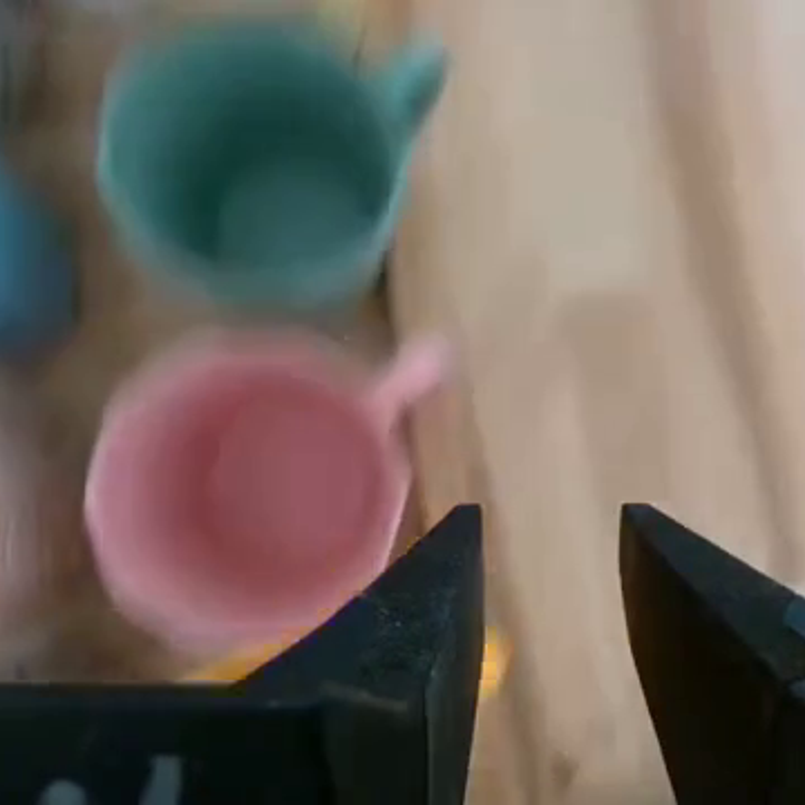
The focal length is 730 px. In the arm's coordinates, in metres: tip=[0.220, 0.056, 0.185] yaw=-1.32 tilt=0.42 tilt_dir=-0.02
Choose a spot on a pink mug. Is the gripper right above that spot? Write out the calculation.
Pink mug: pixel (240, 479)
Going straight down, the gripper lands at: (461, 475)
Offset right in the image ≈ -0.089 m
Offset up in the image ≈ -0.001 m
Image right, in the arm's axes = (cos(yaw), sin(yaw)) = (cos(-1.32), sin(-1.32)) = (0.248, -0.969)
Image up, in the arm's axes = (-sin(yaw), cos(yaw)) = (0.969, 0.248)
Move = offset right · image right + offset up · image up = -0.089 · (0.248, -0.969) + (-0.001) · (0.969, 0.248) = (-0.023, 0.086) m
Target = tip + move = (0.220, 0.056) + (-0.023, 0.086) = (0.197, 0.142) m
Length of the move = √((-0.023)² + 0.086²) = 0.089 m
Lined up (within 0.02 m)? 0.089 ≥ 0.02, so no
